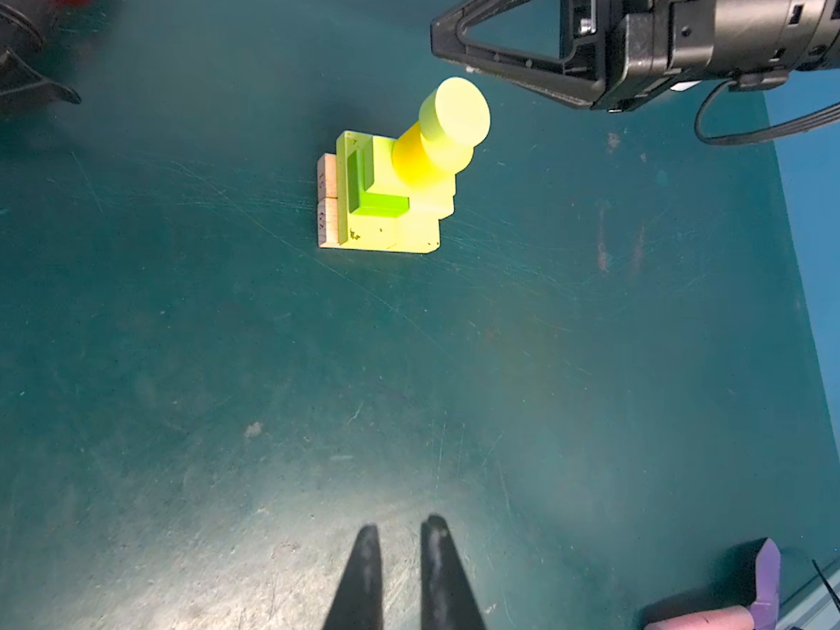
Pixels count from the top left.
> What does the yellow cylinder @ x=432, y=154 measure across?
A. 60mm
B. 124mm
C. 14mm
D. 29mm
D
> Determine the length of the yellow cylinder @ x=432, y=154.
A. 27mm
B. 56mm
B
